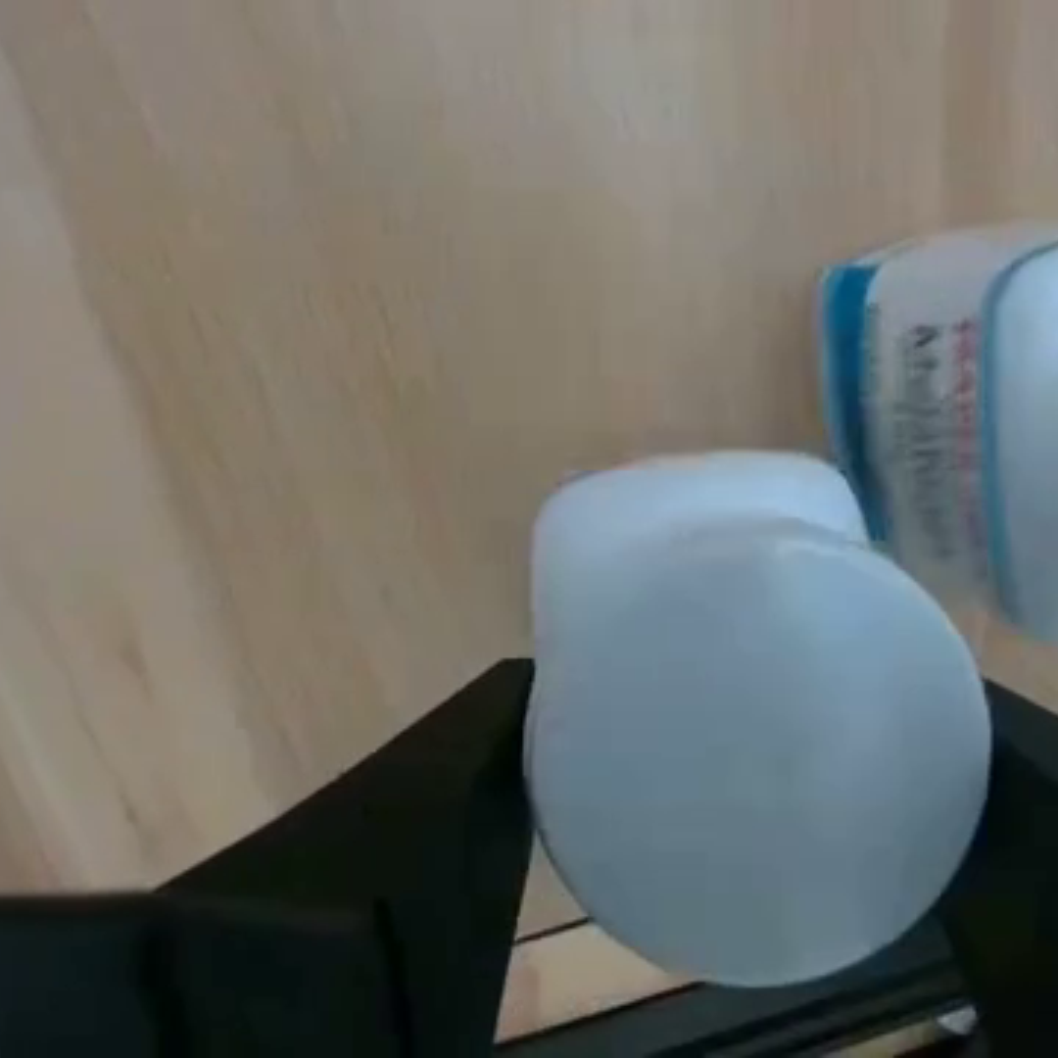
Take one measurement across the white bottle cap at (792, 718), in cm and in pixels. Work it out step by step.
True size: about 3.6 cm
Edges: (530, 718), (985, 718)
Apparent size = 985 - 530 = 455 px
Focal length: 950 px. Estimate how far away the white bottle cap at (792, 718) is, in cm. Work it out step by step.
Depth = focal length * true size / apparent size = 950 * 3.6 / 455 = 7.5 cm
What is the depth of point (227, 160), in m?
0.137
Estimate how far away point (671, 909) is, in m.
0.075
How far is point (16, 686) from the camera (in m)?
0.293
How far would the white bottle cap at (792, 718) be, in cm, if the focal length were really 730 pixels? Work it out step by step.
Depth = focal length * true size / apparent size = 730 * 3.6 / 455 = 5.8 cm
